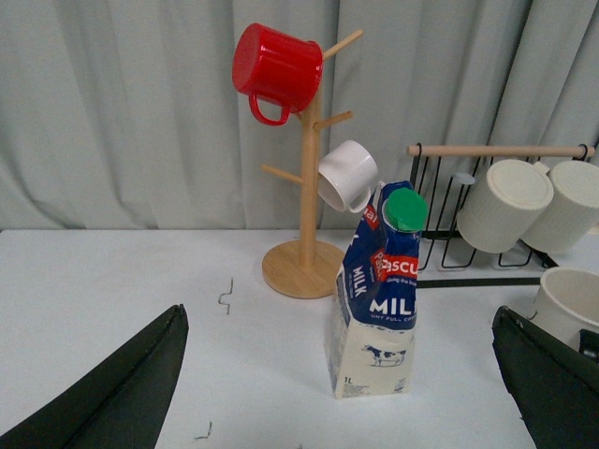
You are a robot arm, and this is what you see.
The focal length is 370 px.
**Question:** Tell me how far into the scene the milk at (378, 295) sits, measured from the camera. Reply in plain English.
**Answer:** That's 28.7 centimetres.

**Question:** Is distance camera to pixel (489, 186) smaller than 30 centimetres? Write 1 for yes and 0 for no.
**Answer:** 0

**Question:** So how far away from us is pixel (87, 155) in this picture? Reply in plain English.
**Answer:** Looks like 52.5 centimetres.

**Question:** What's the as-the-crow-flies distance from pixel (456, 289) to the milk at (378, 295)? Reply in plain English.
**Answer:** Roughly 27.9 centimetres.

**Question:** Pixel (62, 320) is how far from pixel (87, 155)? Reply in plain English.
**Answer:** About 22.8 centimetres.

**Question:** Say how far pixel (489, 186) is from pixel (24, 192). Reply in plain English.
**Answer:** The distance is about 66.4 centimetres.

**Question:** If you stretched a string from pixel (247, 171) straight to pixel (266, 195), how long would it be? Reply in plain English.
**Answer:** 5.3 centimetres

